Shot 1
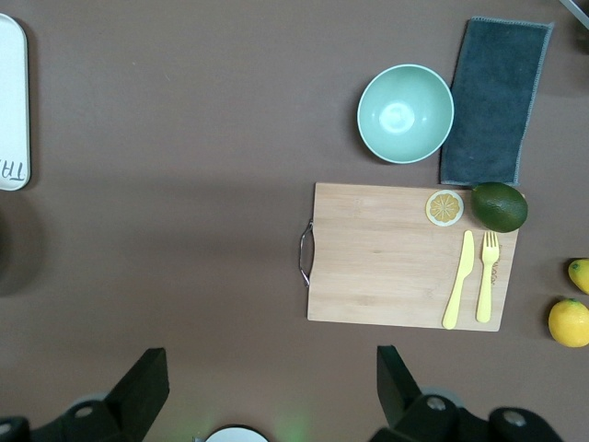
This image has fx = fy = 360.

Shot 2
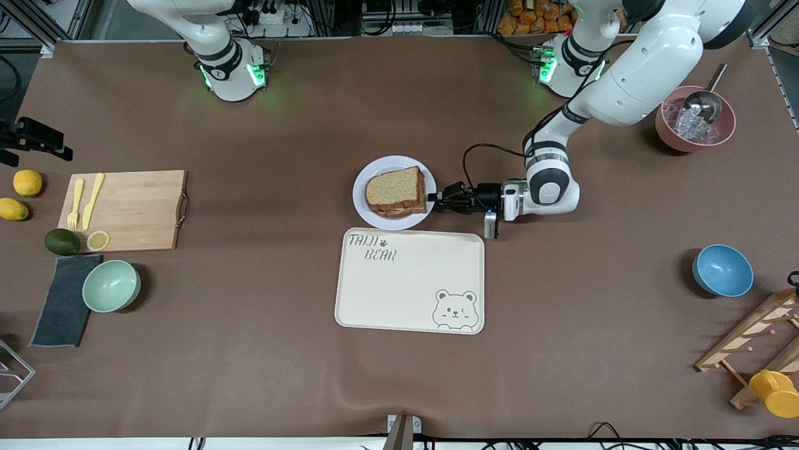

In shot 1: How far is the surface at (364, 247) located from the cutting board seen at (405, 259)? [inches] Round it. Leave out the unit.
3
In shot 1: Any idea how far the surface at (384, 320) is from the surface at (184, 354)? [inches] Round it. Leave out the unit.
14
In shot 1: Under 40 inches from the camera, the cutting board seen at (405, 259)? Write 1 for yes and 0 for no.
1
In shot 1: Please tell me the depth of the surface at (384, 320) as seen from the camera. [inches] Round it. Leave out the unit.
24
